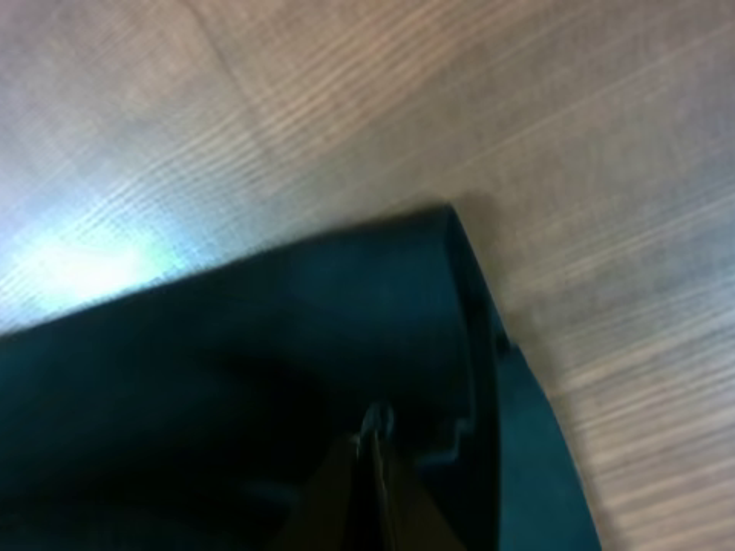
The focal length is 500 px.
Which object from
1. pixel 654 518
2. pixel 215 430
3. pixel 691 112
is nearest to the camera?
pixel 691 112

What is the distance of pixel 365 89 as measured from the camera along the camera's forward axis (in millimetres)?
178

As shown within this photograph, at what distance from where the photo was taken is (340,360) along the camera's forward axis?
0.645 feet

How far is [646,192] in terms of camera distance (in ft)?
0.543

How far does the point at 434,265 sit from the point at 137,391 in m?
0.145

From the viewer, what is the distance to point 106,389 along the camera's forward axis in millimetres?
225

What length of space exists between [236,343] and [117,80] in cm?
11.7

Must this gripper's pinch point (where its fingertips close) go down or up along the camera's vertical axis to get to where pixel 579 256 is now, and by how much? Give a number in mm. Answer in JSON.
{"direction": "up", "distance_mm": 41}

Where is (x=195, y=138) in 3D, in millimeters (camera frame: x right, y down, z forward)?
(-68, -54, 196)

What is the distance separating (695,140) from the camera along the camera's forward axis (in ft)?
0.522

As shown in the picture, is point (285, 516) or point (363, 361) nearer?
point (363, 361)

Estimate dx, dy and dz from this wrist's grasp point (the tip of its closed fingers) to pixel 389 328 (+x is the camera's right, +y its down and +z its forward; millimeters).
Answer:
(9, -15, 92)

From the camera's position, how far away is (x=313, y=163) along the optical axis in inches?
7.40

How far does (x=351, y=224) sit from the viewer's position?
0.624ft

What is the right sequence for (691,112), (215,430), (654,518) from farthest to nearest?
(215,430) > (654,518) > (691,112)

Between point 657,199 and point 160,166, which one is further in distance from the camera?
point 160,166

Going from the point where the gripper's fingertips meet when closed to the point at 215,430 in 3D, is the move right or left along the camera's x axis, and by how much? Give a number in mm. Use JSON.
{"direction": "left", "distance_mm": 67}

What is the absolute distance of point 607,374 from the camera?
0.596ft

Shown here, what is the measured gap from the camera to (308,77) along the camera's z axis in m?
0.181

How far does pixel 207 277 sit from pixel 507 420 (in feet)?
0.433

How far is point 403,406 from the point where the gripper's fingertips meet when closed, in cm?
10.4

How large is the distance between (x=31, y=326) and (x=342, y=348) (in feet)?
0.511

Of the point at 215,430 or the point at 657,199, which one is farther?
the point at 215,430

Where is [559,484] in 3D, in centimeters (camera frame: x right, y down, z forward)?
(7.4, 8.1, 19.2)

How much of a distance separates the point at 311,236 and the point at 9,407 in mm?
179

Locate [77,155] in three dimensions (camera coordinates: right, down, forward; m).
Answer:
(-0.124, -0.051, 0.209)

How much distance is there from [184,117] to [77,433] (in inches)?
6.23
